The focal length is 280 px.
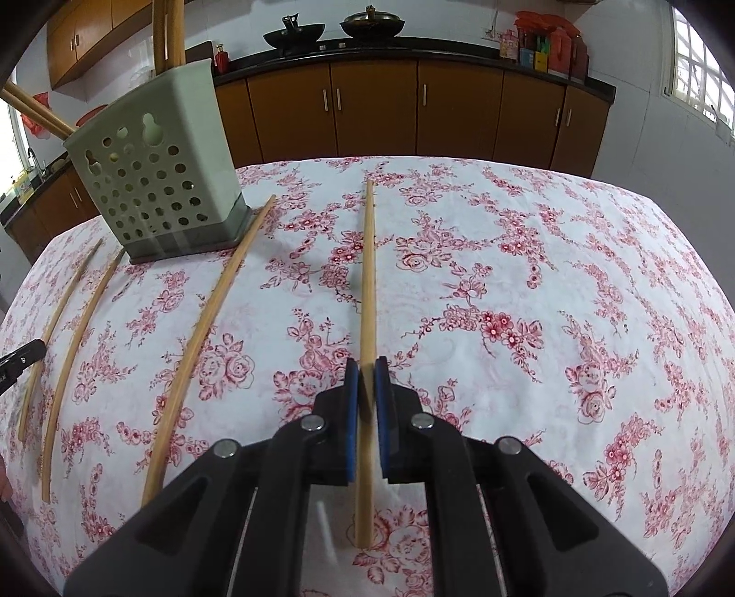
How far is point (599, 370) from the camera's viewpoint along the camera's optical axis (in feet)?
0.386

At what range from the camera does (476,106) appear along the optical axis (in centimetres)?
101.9

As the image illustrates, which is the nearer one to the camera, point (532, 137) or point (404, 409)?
point (404, 409)

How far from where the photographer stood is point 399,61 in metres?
0.876

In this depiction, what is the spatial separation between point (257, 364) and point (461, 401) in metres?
0.102

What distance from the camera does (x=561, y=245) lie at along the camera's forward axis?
19.0cm

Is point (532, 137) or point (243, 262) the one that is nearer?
point (243, 262)

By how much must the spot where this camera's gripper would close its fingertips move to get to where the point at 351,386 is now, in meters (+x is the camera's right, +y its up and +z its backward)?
(-0.006, 0.006, 0.034)

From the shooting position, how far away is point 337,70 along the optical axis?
0.906 metres

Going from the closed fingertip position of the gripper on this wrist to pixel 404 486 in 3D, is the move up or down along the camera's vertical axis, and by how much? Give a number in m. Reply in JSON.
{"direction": "down", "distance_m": 0.040}

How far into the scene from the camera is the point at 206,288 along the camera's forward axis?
172 millimetres

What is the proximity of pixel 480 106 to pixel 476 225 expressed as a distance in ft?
4.124

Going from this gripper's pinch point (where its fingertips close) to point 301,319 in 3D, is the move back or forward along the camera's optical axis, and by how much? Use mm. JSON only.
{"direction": "forward", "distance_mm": 24}

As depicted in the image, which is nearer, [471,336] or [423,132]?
[471,336]

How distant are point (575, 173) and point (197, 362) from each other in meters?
1.918

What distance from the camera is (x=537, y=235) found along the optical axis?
19.8 cm

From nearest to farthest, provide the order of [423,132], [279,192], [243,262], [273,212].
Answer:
1. [243,262]
2. [273,212]
3. [279,192]
4. [423,132]

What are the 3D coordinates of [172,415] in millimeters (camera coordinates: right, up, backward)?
(-100, -60, -111)

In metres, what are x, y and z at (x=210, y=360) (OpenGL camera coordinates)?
(-0.086, -0.033, -0.137)

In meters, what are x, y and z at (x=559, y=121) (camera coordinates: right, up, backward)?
(1.018, 0.942, -0.995)

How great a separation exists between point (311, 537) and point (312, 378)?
7.6 centimetres

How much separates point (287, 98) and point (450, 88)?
2.403ft

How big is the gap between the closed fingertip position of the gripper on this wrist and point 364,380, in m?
0.004

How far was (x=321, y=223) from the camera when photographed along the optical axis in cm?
21.2

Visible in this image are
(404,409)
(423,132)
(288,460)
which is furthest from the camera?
(423,132)

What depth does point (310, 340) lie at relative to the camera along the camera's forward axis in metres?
0.144

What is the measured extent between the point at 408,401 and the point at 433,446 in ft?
0.081
